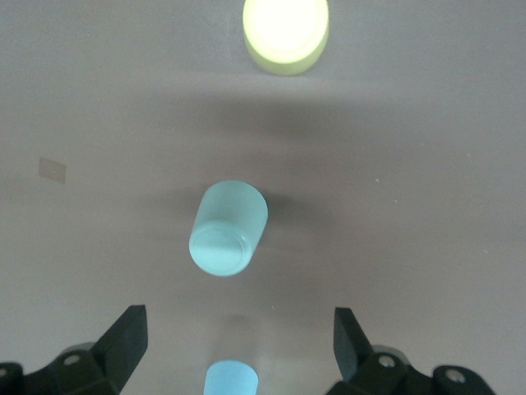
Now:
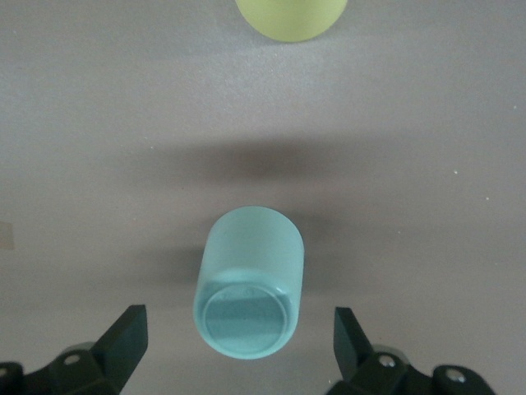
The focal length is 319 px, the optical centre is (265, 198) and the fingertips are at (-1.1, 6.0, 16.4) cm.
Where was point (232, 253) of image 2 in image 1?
[217, 211]
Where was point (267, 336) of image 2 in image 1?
[231, 263]
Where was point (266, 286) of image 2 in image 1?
[235, 234]
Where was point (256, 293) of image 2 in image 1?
[228, 237]
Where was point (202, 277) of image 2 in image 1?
[197, 222]
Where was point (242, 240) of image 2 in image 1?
[225, 204]
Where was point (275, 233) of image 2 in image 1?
[248, 204]
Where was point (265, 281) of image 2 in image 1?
[235, 231]
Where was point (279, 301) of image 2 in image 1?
[241, 244]
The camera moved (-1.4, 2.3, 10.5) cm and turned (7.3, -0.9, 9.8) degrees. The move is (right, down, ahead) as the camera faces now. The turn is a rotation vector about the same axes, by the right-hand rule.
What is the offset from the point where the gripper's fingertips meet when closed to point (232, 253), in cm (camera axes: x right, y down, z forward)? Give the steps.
Same point in image 1: (217, 211)
Lens distortion: small
With the camera's turn undone = (217, 211) rotated by (-7.3, 0.9, -9.8) degrees = (228, 260)
Shift in y = 260 - 253 = 7 px, too small to triangulate
Depth by eye ~ 18.1 cm
Right of the camera = (x - centre x) * depth / focal length = (232 - 265) * 18.1 / 319 = -1.9 cm
Down from the camera = (y - centre y) * depth / focal length = (253 - 198) * 18.1 / 319 = 3.1 cm
Offset = (right, down, depth) - fingertips = (-1.9, 3.1, 18.1) - (-1.1, 6.0, 16.4) = (-0.8, -2.9, 1.7) cm
Between the fingers? no
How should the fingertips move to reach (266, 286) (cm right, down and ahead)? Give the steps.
Same point in image 1: (235, 234)
Lens distortion: small, but the parallax is too slight for a reliable depth
Depth by eye ~ 16.2 cm
Right of the camera = (x - centre x) * depth / focal length = (266 - 265) * 16.2 / 319 = 0.1 cm
Down from the camera = (y - centre y) * depth / focal length = (286 - 198) * 16.2 / 319 = 4.5 cm
Offset = (right, down, depth) - fingertips = (0.1, 4.5, 16.2) - (-1.1, 6.0, 16.4) = (1.2, -1.5, -0.2) cm
Between the fingers? maybe
